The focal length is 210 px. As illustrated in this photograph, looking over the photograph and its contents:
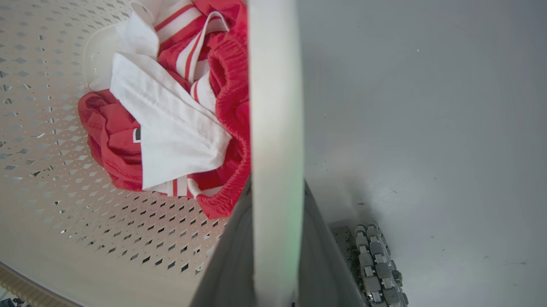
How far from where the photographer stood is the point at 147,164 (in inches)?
7.12

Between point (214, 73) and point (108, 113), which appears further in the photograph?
point (108, 113)

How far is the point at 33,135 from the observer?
21.9cm

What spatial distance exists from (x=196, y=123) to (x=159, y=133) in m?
0.034

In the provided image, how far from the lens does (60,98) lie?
0.784ft

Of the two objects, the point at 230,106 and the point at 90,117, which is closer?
the point at 230,106

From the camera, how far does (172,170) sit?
179 millimetres

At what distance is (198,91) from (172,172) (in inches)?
2.80

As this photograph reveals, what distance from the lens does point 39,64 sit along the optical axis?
21.5 cm

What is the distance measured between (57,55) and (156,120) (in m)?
0.177

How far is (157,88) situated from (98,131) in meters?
0.117

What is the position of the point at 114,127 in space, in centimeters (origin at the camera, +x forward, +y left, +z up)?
(20.9, 15.8, 2.2)

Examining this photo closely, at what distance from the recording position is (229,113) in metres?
0.155

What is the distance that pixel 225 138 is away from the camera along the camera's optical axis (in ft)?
0.561

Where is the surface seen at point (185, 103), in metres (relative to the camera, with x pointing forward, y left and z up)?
(0.168, 0.069, 0.037)

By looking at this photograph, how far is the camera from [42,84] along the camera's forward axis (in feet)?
0.727

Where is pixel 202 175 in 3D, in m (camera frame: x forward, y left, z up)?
(0.187, 0.062, -0.023)

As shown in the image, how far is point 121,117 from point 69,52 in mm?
119

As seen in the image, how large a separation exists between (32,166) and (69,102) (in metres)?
0.083

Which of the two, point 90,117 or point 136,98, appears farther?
point 90,117

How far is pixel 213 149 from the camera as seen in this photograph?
0.169 meters
